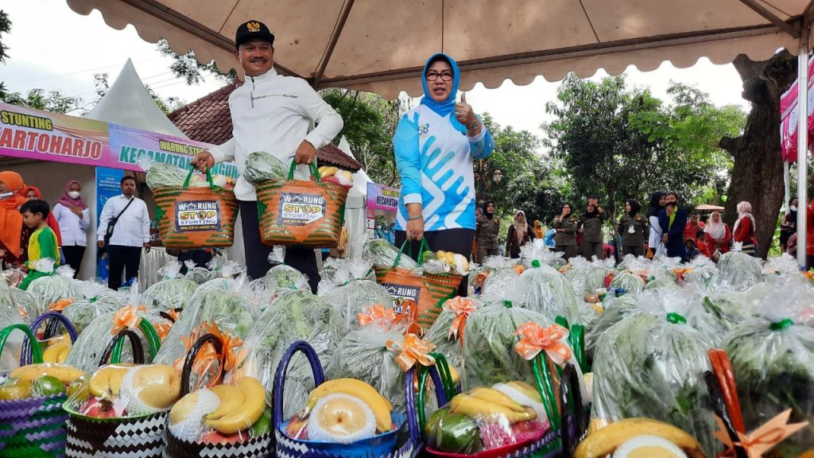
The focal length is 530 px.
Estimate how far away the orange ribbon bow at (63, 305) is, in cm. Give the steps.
Opposite edges: (50, 311), (72, 298)
Real size ≈ 12.3 cm
Apparent size = √((72 − 50)² + (311 − 298)²) = 26 px
Distance = focal length × real size ÷ apparent size = 530 × 12.3 ÷ 26 = 250.7 cm
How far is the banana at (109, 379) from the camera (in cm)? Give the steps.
Opposite edges: (89, 392), (136, 365)
Real size ≈ 13.8 cm
Apparent size = √((136 − 89)² + (392 − 365)²) = 54 px
Distance = focal length × real size ÷ apparent size = 530 × 13.8 ÷ 54 = 135.4 cm
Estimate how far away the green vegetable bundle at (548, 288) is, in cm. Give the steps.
Opposite edges: (509, 286), (579, 321)
Real size ≈ 33.0 cm
Apparent size = √((579 − 509)² + (321 − 286)²) = 78 px
Distance = focal length × real size ÷ apparent size = 530 × 33.0 ÷ 78 = 224.2 cm
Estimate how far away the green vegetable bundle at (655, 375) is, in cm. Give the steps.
Opposite edges: (609, 328), (712, 457)
Real size ≈ 36.0 cm
Apparent size = √((712 − 609)² + (457 − 328)²) = 165 px
Distance = focal length × real size ÷ apparent size = 530 × 36.0 ÷ 165 = 115.6 cm
